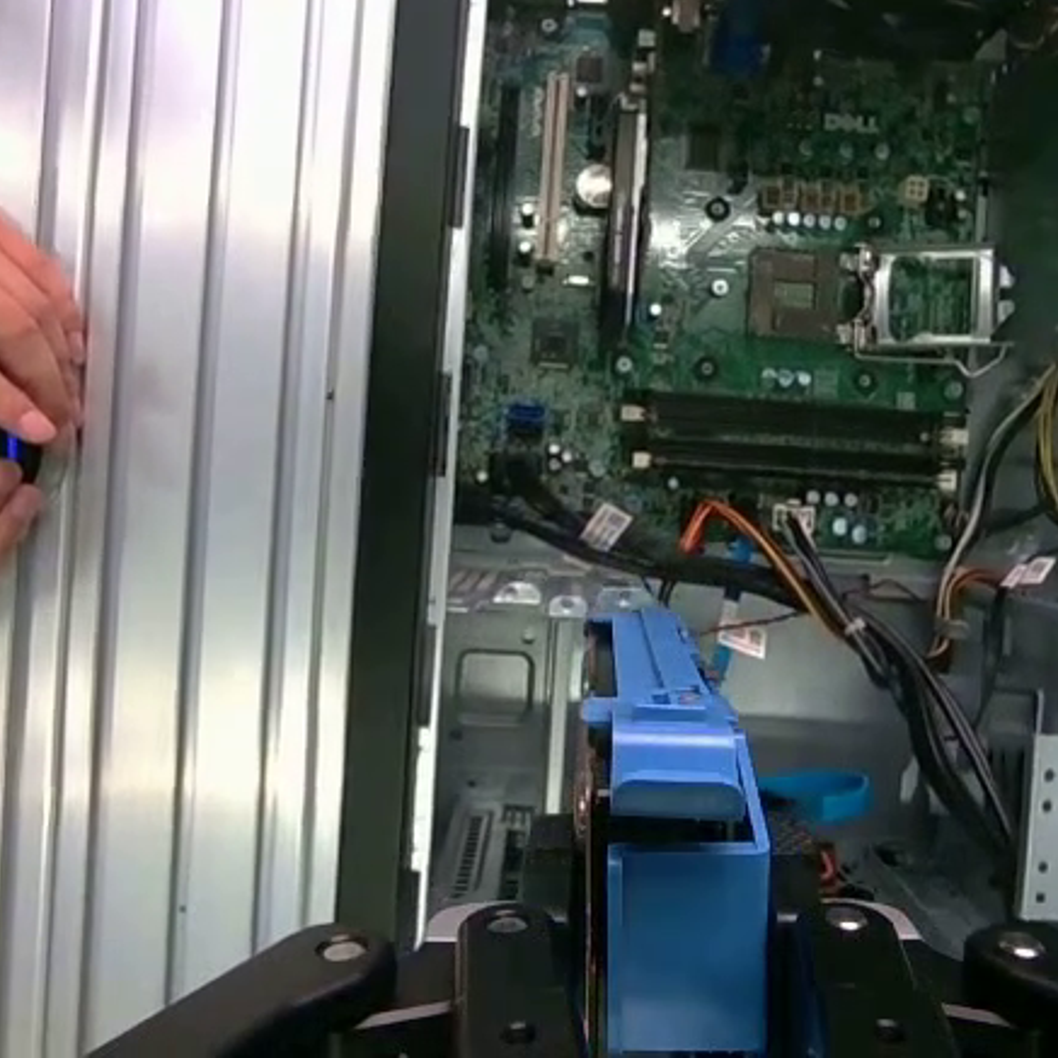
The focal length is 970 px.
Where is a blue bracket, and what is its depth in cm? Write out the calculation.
Pixel: (686, 817)
Edges: (611, 837), (763, 825)
Span in the image = √((763 − 611)² + (837 − 825)²) = 152 px
Actual span ≈ 2.0 cm
Distance from the camera = focal length × actual span / span in the image = 970 × 2.0 / 152 = 12.8 cm
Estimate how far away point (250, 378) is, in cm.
45.7
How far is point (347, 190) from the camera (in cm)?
45.9
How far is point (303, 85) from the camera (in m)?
0.459
